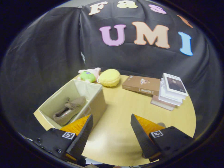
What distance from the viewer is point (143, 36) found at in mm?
575

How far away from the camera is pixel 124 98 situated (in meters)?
0.490

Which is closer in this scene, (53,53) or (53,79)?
(53,53)

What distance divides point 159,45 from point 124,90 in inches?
24.95

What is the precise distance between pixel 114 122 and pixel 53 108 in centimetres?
32.7

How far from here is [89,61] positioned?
39.11 inches

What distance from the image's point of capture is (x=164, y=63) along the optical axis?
2.084ft

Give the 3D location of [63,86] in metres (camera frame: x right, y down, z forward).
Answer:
(-0.253, 0.011, 0.349)

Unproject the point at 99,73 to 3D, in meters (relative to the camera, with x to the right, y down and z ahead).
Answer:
(-0.129, -0.120, 0.794)

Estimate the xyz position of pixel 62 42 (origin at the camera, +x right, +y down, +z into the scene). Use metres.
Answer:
(-0.537, -0.535, 0.584)

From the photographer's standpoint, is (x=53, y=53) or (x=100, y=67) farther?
(x=100, y=67)

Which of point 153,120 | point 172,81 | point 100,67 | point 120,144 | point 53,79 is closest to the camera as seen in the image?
point 120,144

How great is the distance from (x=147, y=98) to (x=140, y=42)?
0.620 metres

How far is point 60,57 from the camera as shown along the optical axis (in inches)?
25.45

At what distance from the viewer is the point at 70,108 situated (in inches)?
12.90

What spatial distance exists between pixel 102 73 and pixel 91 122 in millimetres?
506

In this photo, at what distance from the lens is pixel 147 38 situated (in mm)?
574

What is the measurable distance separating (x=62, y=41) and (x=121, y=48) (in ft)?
2.207

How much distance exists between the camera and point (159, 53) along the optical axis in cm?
61.3

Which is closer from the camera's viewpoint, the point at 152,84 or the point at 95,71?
the point at 152,84

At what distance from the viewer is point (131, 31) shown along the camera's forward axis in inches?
23.18

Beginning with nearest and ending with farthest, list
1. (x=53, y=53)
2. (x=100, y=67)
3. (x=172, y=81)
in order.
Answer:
(x=172, y=81), (x=53, y=53), (x=100, y=67)

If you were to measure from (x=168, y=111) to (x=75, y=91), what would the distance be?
58.8cm
